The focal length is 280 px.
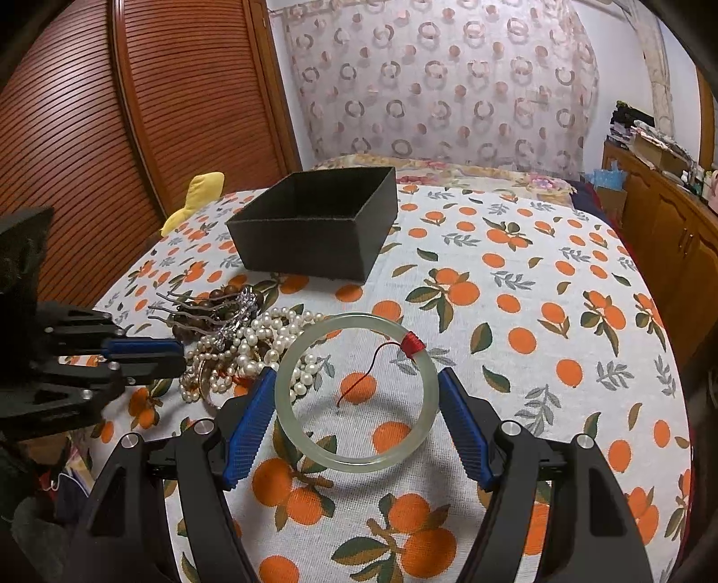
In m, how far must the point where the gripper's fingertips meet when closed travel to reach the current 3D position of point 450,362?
0.06

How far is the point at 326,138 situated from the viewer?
200.6 centimetres

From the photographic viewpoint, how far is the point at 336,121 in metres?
1.87

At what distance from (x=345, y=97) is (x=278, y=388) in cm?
226.6

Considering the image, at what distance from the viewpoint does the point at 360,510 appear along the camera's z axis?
0.345ft

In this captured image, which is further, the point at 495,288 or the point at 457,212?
the point at 457,212

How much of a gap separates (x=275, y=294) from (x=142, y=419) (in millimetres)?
157

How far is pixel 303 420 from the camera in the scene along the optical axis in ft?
0.48

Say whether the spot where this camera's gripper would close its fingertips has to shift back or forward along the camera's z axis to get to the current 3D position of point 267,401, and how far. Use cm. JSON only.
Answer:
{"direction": "back", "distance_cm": 2.7}

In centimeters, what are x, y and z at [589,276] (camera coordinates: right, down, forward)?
(21.5, -2.5, 18.9)

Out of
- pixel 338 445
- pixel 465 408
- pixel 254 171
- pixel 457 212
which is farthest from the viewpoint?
pixel 254 171

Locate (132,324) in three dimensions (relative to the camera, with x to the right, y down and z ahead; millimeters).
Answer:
(-254, 24, 235)

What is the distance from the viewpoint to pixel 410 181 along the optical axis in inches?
44.09

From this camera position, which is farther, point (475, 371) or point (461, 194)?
point (461, 194)

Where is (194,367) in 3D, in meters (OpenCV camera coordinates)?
(-0.124, 0.049, 0.179)

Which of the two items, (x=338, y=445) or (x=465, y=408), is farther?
(x=338, y=445)

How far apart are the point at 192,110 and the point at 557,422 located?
4.014 ft

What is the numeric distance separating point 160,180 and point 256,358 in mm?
914

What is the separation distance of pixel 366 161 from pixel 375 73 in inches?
37.43

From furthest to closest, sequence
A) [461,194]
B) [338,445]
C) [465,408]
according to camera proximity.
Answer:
[461,194] → [338,445] → [465,408]

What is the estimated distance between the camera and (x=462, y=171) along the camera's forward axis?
115.9 centimetres

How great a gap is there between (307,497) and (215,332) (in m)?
0.14

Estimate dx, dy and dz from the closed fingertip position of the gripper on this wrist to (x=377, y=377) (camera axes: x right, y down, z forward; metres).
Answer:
(0.010, 0.008, 0.031)

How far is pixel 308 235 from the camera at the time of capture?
205 millimetres

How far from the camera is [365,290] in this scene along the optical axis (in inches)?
8.54

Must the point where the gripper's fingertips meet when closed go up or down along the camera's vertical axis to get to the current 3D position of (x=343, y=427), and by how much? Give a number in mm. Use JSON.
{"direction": "down", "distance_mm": 31}

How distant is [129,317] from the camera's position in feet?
0.81
